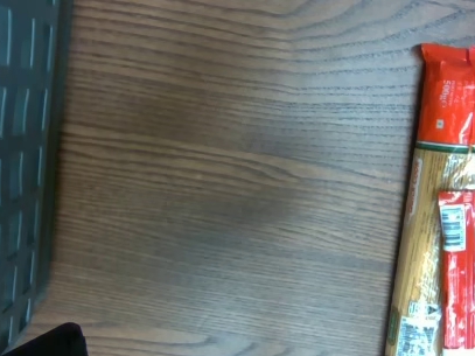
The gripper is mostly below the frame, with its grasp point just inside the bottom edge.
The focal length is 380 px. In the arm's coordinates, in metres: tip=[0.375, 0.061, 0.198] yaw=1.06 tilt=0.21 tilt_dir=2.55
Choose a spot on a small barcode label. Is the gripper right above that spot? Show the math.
Small barcode label: at (454, 210)
Spot straight below the gripper: (275, 190)
Error right in the picture ≈ 0.121 m
Error up in the picture ≈ -0.005 m
Picture right, in the arm's axes = (cos(yaw), sin(yaw)) = (cos(1.06), sin(1.06)) = (0.489, 0.872)
Picture up, in the arm's axes = (-sin(yaw), cos(yaw)) = (-0.872, 0.489)
Move = error right * picture right + error up * picture up = 0.121 * (0.489, 0.872) + (-0.005) * (-0.872, 0.489) = (0.064, 0.103) m
Target = tip + move = (0.375, 0.061) + (0.064, 0.103) = (0.439, 0.164) m
Length of the move = sqrt(0.064^2 + 0.103^2) = 0.121 m
Lined up (within 0.02 m)? 0.121 >= 0.02, so no
